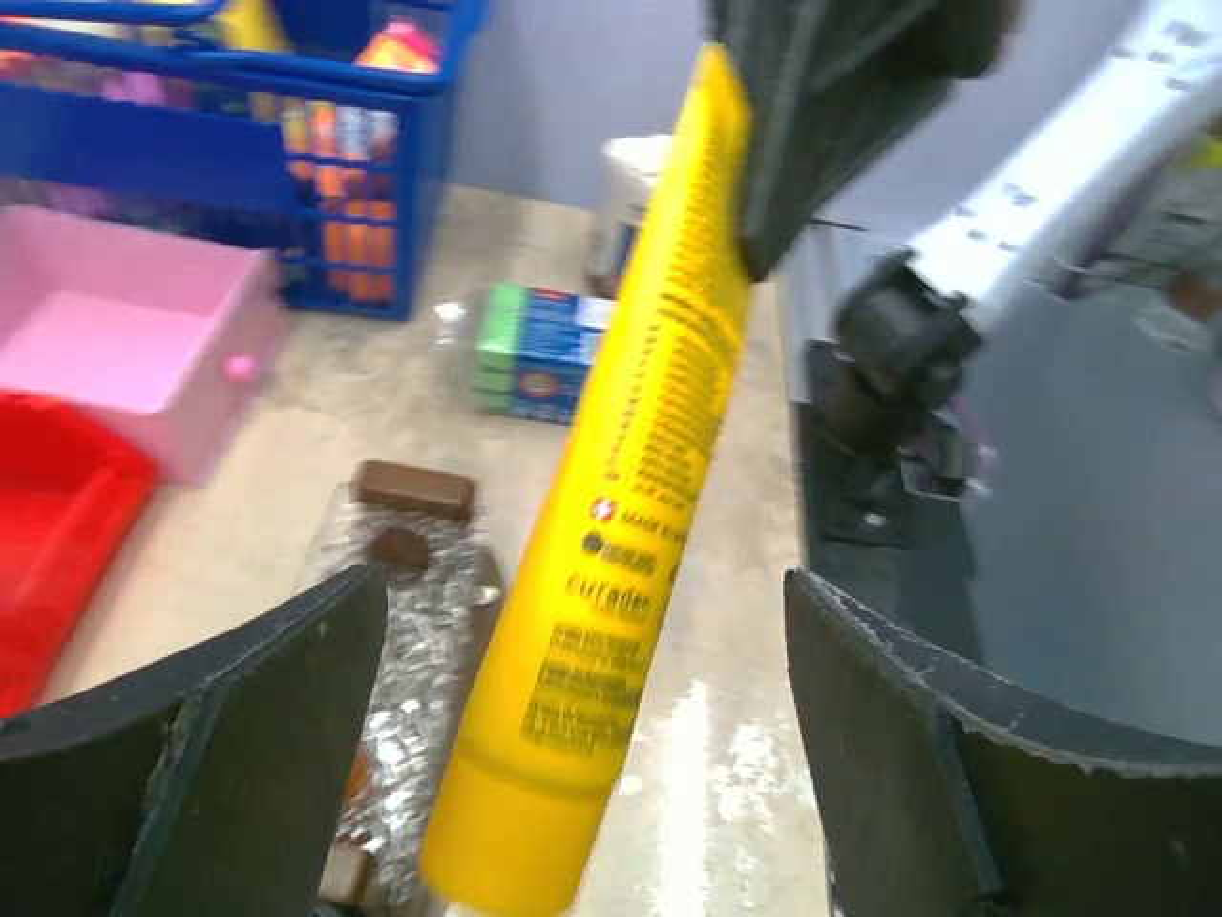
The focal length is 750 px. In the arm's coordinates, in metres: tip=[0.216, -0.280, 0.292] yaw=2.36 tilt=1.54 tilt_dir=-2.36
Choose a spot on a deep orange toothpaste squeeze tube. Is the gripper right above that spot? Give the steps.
Deep orange toothpaste squeeze tube: at (548, 717)
Going straight down, the gripper lands at: (582, 587)
Error right in the picture ~ -0.006 m
Error up in the picture ~ -0.033 m
Picture right, in the arm's axes = (cos(yaw), sin(yaw)) = (cos(2.36), sin(2.36)) = (-0.710, 0.704)
Picture up, in the arm's axes = (-sin(yaw), cos(yaw)) = (-0.704, -0.710)
Move = error right * picture right + error up * picture up = -0.006 * (-0.710, 0.704) + (-0.033) * (-0.704, -0.710) = (0.027, 0.019) m
New position = tip + move = (0.216, -0.280) + (0.027, 0.019) = (0.243, -0.261) m
Length of the move = sqrt(0.027**2 + 0.019**2) = 0.033 m
Lined up (within 0.02 m)? 0.033 >= 0.02, so no
